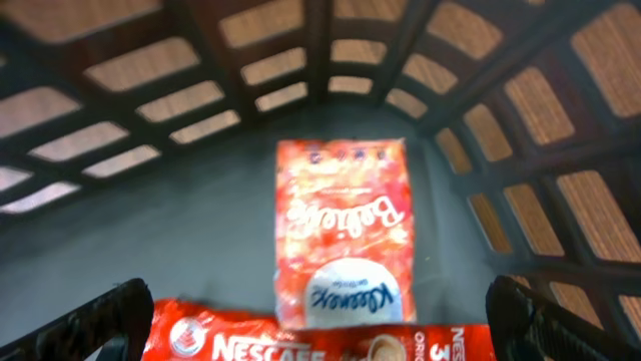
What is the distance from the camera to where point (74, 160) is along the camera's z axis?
118mm

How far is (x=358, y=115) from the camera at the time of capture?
0.15 meters

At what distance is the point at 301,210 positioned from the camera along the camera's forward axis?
0.437 ft

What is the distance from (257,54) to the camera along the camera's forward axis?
10.7cm

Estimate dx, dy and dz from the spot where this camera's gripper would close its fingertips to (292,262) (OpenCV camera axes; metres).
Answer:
(-0.010, -0.001, 0.035)

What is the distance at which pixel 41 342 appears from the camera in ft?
0.20

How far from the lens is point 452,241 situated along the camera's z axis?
5.67 inches

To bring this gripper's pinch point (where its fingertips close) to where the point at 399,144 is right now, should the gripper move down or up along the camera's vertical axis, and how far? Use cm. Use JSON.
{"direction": "up", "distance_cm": 4.9}

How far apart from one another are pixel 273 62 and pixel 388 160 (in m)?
0.06

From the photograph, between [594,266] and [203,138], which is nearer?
[594,266]

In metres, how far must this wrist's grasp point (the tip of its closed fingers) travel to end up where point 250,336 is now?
0.06

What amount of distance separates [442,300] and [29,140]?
0.16m

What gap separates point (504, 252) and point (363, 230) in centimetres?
5.5

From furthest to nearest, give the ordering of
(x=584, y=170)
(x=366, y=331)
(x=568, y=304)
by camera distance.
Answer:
1. (x=366, y=331)
2. (x=568, y=304)
3. (x=584, y=170)

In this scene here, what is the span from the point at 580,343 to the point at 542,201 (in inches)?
1.75

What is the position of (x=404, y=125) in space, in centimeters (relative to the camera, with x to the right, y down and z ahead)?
(3.7, -2.5, 14.5)

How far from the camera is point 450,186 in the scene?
0.14 meters

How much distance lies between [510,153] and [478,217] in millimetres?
38

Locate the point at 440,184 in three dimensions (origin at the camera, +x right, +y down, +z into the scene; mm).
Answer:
(52, 1, 144)

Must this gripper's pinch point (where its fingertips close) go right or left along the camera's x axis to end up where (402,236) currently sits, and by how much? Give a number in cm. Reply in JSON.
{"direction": "right", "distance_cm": 3.3}

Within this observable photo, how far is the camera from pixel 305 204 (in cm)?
13.3

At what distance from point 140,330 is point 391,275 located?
87mm

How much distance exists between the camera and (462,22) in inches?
3.49

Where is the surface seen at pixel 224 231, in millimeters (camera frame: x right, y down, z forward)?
(-45, 23, 151)

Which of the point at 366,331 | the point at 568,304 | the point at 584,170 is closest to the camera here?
the point at 584,170

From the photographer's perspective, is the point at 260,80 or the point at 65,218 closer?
the point at 260,80

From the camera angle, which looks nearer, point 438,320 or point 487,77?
point 487,77
